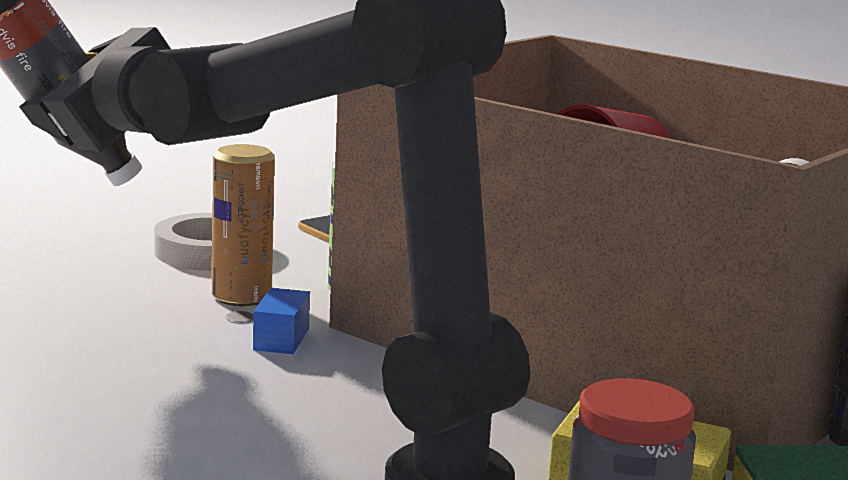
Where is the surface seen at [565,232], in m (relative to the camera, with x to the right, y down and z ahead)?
(0.102, -0.005, 1.049)

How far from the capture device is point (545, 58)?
1.375m

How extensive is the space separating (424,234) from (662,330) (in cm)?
23.7

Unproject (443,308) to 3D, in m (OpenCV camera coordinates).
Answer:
(0.012, 0.041, 0.863)

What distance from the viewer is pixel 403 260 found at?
1.155 metres

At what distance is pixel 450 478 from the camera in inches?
34.97

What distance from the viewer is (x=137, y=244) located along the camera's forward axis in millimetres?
1410

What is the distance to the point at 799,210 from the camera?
932 mm

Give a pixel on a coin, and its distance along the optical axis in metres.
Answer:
(239, 317), 1.230 metres

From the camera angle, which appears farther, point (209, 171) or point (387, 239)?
point (209, 171)

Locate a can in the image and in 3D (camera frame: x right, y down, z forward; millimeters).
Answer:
(242, 223), at (-154, -14, 1235)

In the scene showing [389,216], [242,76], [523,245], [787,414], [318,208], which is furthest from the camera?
[318,208]

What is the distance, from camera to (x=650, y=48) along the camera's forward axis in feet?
8.753

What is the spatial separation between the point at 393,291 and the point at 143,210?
1.472 ft

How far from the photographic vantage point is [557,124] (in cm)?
103.5

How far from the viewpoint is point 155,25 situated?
103.32 inches

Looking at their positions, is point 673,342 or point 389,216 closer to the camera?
point 673,342

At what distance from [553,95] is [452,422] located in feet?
1.938

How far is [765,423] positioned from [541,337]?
0.605 ft
